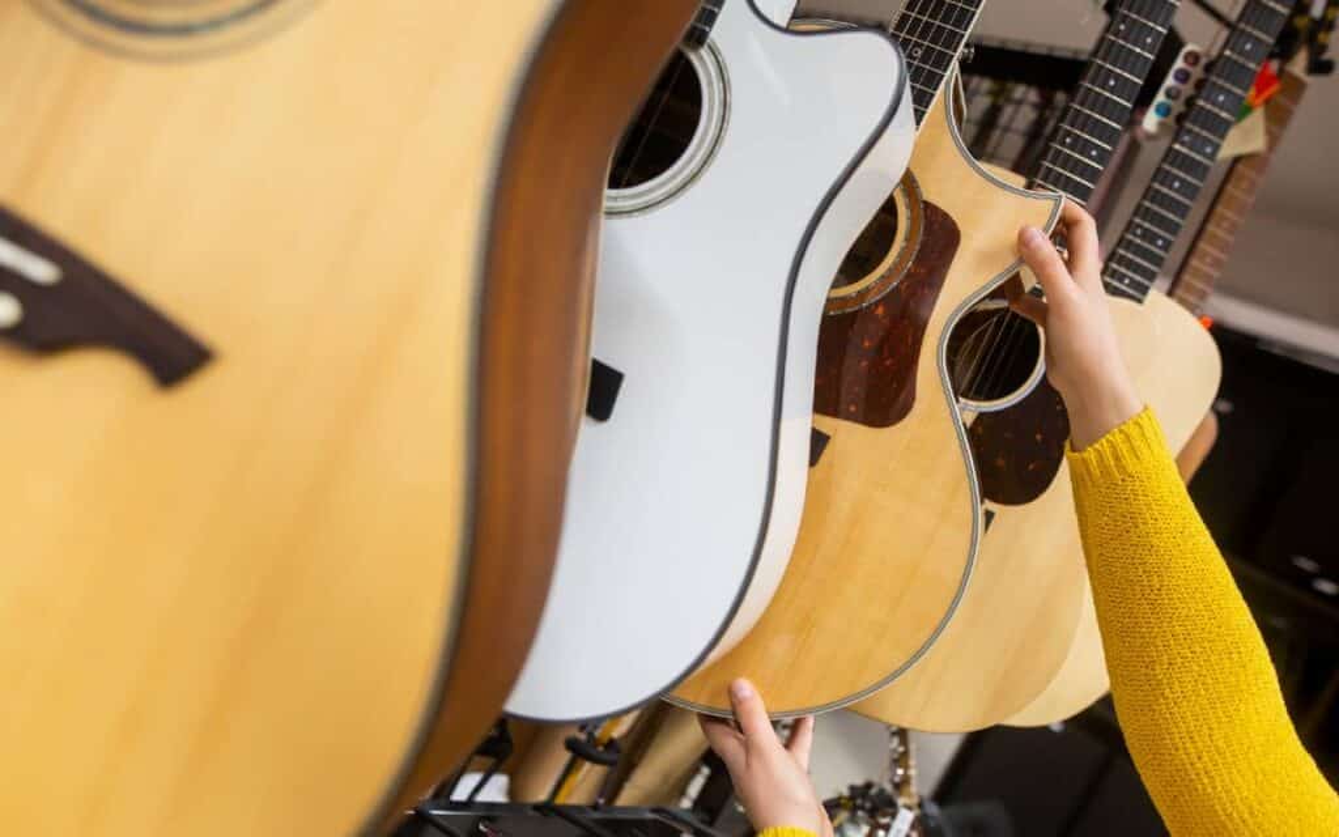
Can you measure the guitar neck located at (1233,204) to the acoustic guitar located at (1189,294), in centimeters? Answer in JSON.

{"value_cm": 14.4}

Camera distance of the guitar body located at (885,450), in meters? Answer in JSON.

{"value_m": 1.133}

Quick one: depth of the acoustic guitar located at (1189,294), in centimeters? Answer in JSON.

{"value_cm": 192.8}

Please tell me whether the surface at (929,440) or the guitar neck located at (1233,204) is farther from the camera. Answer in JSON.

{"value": "guitar neck located at (1233,204)"}

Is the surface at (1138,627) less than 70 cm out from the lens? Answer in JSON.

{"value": false}

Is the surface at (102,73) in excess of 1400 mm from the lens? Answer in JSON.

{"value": false}

